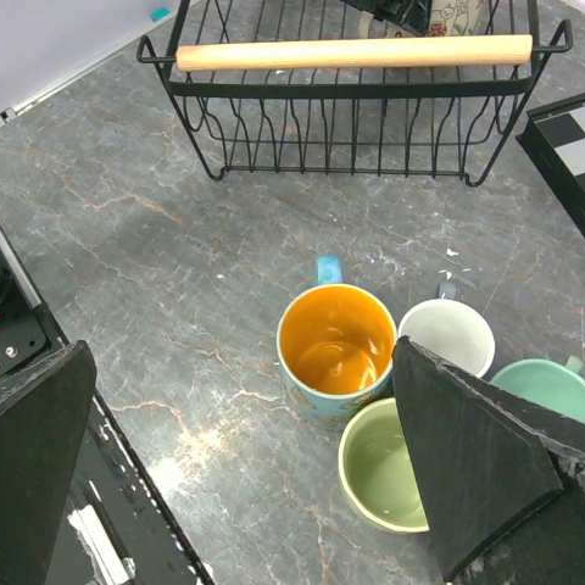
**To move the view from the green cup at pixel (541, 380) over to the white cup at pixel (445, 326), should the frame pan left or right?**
left

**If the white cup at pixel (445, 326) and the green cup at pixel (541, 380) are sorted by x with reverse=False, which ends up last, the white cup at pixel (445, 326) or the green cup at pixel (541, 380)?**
the green cup

